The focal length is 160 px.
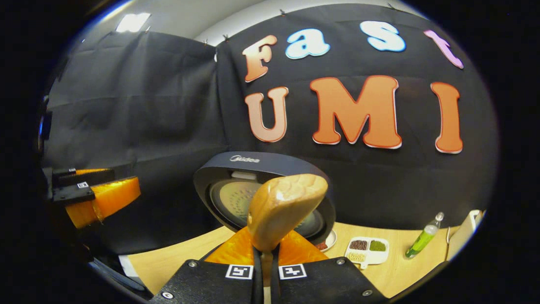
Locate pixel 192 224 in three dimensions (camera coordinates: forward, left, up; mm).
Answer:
(939, 569, -607)

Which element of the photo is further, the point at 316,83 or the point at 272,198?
the point at 316,83

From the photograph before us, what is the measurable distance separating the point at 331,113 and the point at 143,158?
3.256ft

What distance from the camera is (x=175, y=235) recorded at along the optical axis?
775 mm

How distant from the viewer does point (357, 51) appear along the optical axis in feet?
1.366

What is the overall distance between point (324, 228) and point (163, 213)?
1.005 meters

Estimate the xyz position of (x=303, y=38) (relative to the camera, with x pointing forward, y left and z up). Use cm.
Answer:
(52.5, -16.0, 59.2)

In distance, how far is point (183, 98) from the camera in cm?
82.5

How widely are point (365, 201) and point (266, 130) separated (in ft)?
1.923

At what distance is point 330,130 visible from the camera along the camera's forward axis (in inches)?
22.47

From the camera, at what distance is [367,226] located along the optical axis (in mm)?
500

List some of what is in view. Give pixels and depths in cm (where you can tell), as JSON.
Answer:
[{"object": "wooden spoon", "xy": [285, 207], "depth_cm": 7.4}, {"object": "rice cooker", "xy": [232, 198]}]

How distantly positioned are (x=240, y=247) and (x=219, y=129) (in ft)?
3.150

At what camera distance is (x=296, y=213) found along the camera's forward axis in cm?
7.6

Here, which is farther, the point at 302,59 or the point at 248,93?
the point at 248,93

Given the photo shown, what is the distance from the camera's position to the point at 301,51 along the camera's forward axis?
0.548 metres

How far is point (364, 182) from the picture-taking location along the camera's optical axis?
515mm

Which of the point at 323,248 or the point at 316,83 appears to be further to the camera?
the point at 316,83
